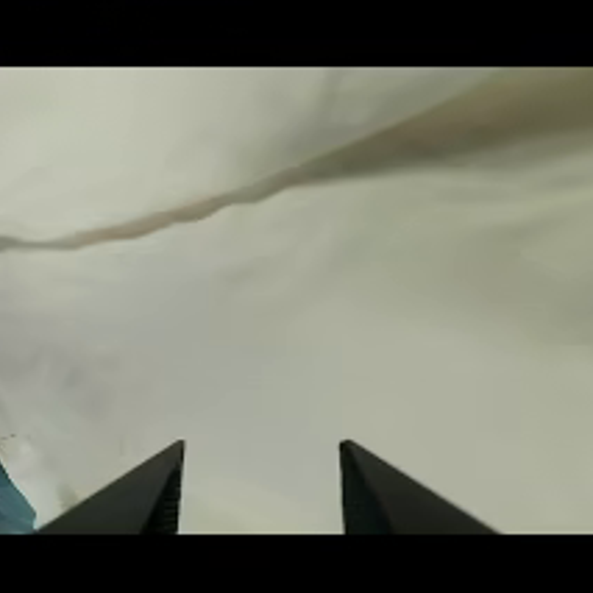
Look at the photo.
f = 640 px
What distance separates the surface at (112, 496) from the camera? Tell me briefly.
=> The scene depth at the surface at (112, 496) is 14.3 cm.
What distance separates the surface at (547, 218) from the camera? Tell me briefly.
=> The scene depth at the surface at (547, 218) is 19.0 cm.
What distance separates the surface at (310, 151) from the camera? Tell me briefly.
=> The scene depth at the surface at (310, 151) is 24.6 cm.
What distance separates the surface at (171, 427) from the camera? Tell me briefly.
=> The scene depth at the surface at (171, 427) is 37.9 cm.
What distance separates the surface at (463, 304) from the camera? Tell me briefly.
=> The scene depth at the surface at (463, 304) is 21.6 cm.
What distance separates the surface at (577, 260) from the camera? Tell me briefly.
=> The scene depth at the surface at (577, 260) is 18.7 cm.
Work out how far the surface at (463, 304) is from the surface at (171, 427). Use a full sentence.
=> A straight line from the surface at (463, 304) to the surface at (171, 427) would be 22.3 cm long.
